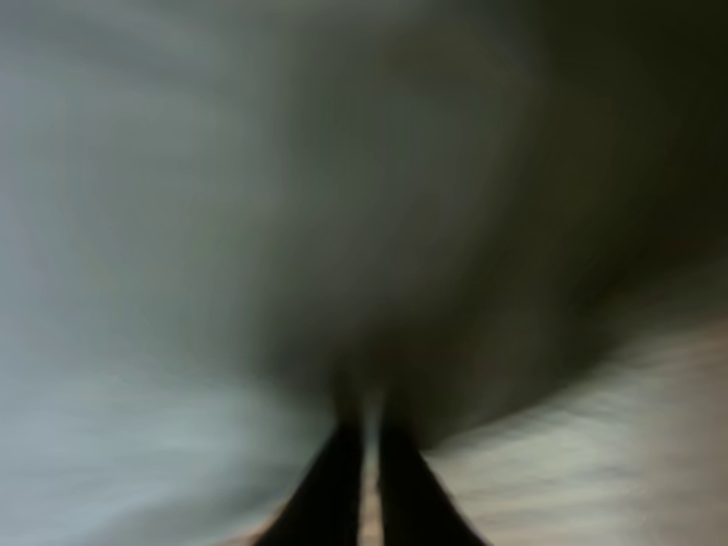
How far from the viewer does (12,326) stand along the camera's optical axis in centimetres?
9.2

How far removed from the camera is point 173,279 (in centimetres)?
8.1

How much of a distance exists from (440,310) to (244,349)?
1.36 inches

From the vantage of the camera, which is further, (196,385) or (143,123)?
(196,385)

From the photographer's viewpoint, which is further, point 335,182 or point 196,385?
point 196,385

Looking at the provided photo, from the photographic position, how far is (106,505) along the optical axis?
0.366 ft

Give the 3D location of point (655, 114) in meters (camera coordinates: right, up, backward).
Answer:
(0.037, 0.020, -0.061)

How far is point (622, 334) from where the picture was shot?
7.8cm

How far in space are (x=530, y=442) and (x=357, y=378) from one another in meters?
0.037

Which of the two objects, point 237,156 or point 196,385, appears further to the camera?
point 196,385

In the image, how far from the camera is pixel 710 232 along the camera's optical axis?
67 millimetres

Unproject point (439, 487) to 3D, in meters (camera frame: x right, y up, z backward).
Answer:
(0.010, -0.029, -0.067)

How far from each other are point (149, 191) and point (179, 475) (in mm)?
63

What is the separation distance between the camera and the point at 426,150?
0.066 m

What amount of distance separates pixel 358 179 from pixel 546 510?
0.081 metres

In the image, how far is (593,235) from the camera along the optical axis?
0.230 ft

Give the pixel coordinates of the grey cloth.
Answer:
(70,228)

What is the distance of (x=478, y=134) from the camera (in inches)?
2.55
